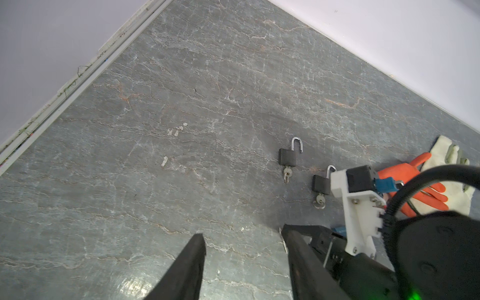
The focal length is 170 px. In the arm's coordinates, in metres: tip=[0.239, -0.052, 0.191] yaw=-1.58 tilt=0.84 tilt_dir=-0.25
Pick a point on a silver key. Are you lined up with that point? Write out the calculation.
Silver key: pixel (287, 172)
Where the gripper would land, going straight down: (210, 225)
Error right in the image ~ 0.135 m
Error up in the image ~ 0.082 m
Image right, in the arm's axes = (cos(yaw), sin(yaw)) = (cos(-1.58), sin(-1.58)) = (-0.009, -1.000)
Image up, in the arm's axes = (-sin(yaw), cos(yaw)) = (1.000, -0.009)
Move = error right * image right + error up * image up = 0.135 * (-0.009, -1.000) + 0.082 * (1.000, -0.009) = (0.081, -0.136) m
Target = tip + move = (0.239, -0.052) + (0.081, -0.136) = (0.320, -0.188) m
Length of the move = sqrt(0.081**2 + (-0.136)**2) = 0.158 m
Lined up (within 0.02 m)? 0.158 >= 0.02, so no
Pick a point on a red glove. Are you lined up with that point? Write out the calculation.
Red glove: pixel (402, 172)
Where the gripper would land, going straight down: (210, 225)
Error right in the image ~ 0.381 m
Error up in the image ~ 0.089 m
Image right, in the arm's axes = (cos(yaw), sin(yaw)) = (cos(-1.58), sin(-1.58)) = (-0.009, -1.000)
Image up, in the arm's axes = (-sin(yaw), cos(yaw)) = (1.000, -0.009)
Move = error right * image right + error up * image up = 0.381 * (-0.009, -1.000) + 0.089 * (1.000, -0.009) = (0.086, -0.382) m
Target = tip + move = (0.239, -0.052) + (0.086, -0.382) = (0.325, -0.434) m
Length of the move = sqrt(0.086**2 + (-0.382)**2) = 0.392 m
Lined up (within 0.02 m)? 0.392 >= 0.02, so no
